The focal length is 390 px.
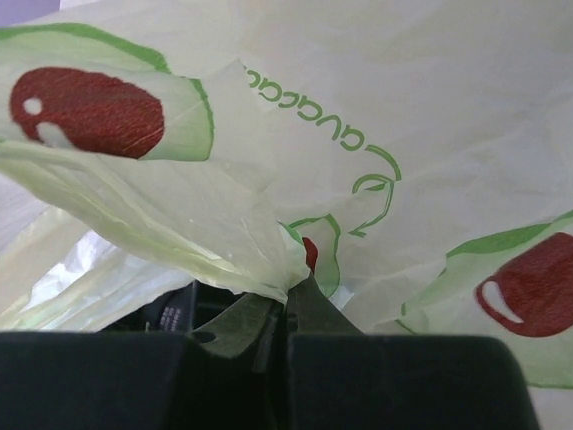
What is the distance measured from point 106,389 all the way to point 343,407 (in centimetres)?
1.9

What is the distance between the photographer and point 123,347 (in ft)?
0.113

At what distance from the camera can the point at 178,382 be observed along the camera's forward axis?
3.3 centimetres

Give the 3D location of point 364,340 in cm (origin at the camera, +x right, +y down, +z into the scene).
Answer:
(0.7, 1.1, 3.4)

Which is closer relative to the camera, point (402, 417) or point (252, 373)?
point (402, 417)

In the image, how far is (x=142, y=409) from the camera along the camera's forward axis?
3.1cm

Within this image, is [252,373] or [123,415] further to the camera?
[252,373]

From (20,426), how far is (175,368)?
1.2 centimetres

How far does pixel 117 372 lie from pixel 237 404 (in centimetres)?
2.7

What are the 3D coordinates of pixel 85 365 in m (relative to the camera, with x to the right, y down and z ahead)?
(-0.017, 0.013, 0.033)

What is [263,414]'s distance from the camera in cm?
6.4

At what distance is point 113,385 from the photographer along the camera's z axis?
3.2 centimetres

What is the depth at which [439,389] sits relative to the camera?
0.100 feet

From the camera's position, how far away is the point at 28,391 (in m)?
0.032

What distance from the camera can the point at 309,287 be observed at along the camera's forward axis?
10.9cm

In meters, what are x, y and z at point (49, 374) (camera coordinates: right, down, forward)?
(-0.019, 0.013, 0.033)

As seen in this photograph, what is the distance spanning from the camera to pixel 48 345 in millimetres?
35
